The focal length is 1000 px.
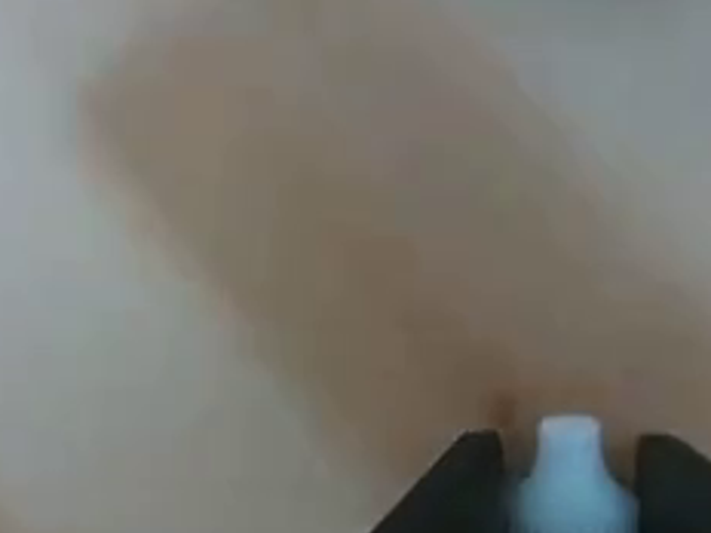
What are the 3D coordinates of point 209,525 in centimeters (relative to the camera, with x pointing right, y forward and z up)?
(-1.6, 11.4, -2.9)

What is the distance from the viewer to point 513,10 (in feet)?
0.350

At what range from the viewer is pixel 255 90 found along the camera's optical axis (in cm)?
11.1

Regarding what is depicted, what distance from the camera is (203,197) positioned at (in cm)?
11.2

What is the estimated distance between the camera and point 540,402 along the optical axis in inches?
4.29

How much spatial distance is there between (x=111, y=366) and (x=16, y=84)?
32 mm

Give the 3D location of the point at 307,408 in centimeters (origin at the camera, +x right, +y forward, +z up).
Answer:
(-0.5, 11.3, -1.6)

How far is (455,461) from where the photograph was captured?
97 millimetres

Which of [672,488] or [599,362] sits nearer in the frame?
[672,488]

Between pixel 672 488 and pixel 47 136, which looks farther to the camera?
pixel 47 136

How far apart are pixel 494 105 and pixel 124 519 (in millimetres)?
62

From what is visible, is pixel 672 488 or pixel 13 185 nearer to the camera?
pixel 672 488

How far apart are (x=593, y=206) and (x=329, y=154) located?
1.15 inches

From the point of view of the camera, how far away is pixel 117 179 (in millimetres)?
113

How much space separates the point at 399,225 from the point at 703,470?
0.135ft

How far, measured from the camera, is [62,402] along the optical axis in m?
0.115

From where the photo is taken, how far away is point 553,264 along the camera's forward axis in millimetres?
108

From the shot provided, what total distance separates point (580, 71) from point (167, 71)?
0.045 metres

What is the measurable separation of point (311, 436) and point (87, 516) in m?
0.027

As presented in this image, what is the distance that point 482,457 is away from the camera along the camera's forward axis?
98 mm

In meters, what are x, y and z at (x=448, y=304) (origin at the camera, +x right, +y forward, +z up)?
(0.011, 0.110, -0.004)
